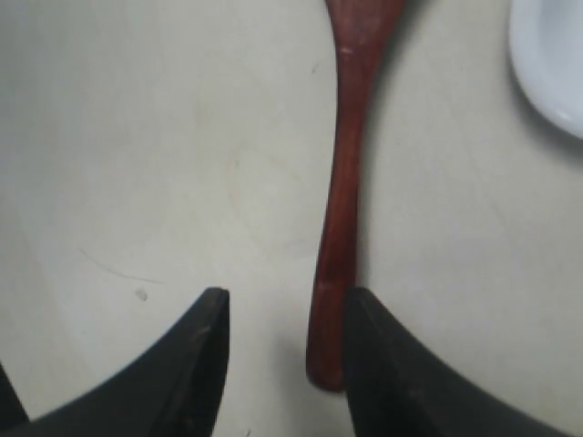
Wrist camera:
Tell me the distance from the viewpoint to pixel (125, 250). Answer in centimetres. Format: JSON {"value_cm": 16.6}
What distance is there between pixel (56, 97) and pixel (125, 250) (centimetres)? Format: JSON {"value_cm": 5.8}
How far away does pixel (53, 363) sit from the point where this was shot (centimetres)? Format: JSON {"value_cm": 18.9}
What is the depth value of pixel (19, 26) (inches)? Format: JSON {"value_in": 6.0}
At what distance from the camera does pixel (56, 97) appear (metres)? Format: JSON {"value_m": 0.156}
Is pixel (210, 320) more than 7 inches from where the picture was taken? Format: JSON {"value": false}
